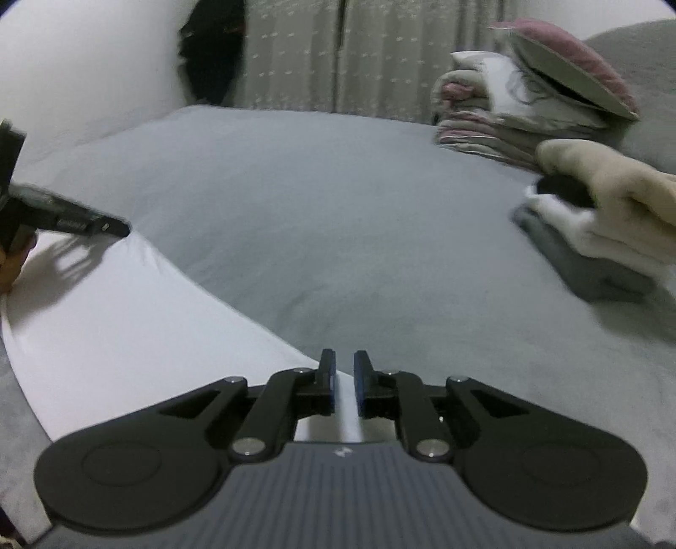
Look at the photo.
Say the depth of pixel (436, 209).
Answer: 16.0 inches
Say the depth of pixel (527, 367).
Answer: 7.2 inches
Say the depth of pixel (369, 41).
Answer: 73.7 inches
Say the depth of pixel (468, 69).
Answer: 34.2 inches
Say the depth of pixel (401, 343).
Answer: 7.8 inches
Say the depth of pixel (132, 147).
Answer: 28.4 inches
